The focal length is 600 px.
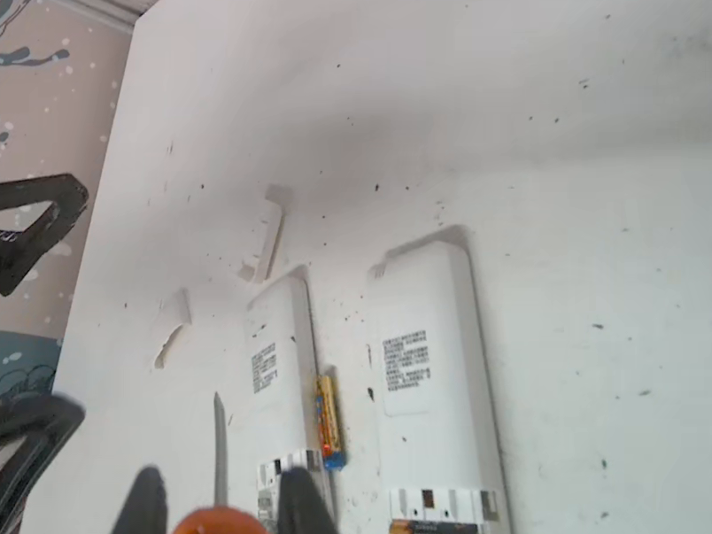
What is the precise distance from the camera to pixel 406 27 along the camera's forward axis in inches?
13.51

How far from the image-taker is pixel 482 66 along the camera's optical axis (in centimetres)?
29.9

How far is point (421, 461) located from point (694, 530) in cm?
8.9

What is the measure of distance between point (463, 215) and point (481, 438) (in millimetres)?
91

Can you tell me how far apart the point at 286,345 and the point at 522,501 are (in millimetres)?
144

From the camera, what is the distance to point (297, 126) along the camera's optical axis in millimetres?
411

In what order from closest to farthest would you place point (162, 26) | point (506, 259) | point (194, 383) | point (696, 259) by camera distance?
point (696, 259) → point (506, 259) → point (194, 383) → point (162, 26)

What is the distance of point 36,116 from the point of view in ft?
2.45

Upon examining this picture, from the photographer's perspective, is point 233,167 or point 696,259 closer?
point 696,259

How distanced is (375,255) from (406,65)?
101 millimetres

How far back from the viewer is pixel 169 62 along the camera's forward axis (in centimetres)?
62.9

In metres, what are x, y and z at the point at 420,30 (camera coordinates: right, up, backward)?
(0.035, 0.125, -0.335)

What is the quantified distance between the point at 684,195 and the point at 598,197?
2.8 cm

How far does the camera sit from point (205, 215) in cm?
49.1

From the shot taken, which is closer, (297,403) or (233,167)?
(297,403)

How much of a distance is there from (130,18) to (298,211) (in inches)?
23.12

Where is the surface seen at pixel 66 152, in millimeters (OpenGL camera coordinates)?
(-411, 148, -777)

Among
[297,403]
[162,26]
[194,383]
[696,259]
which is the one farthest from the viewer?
[162,26]

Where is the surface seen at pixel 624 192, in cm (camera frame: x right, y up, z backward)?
(9.4, 2.8, -24.2)

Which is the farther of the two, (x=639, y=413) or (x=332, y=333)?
(x=332, y=333)

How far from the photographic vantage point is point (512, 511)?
0.841ft

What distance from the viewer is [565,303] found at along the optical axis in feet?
0.83

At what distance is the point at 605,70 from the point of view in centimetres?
25.4
